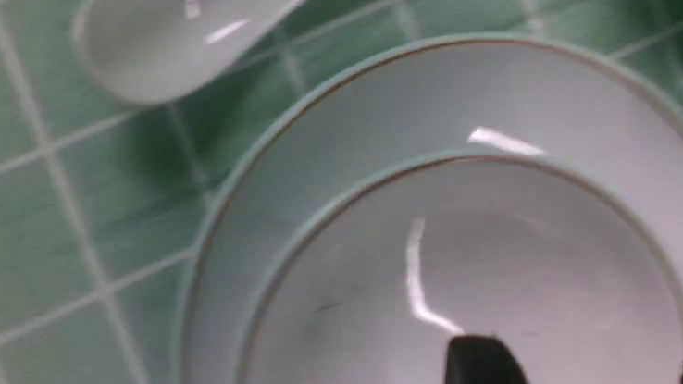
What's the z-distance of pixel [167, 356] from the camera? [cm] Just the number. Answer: 25.7
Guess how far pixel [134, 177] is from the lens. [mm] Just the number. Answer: 255
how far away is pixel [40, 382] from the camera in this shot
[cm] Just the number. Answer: 25.1
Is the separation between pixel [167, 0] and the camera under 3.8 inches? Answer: No.
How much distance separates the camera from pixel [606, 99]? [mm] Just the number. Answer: 261
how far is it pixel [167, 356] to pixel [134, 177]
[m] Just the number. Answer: 0.056
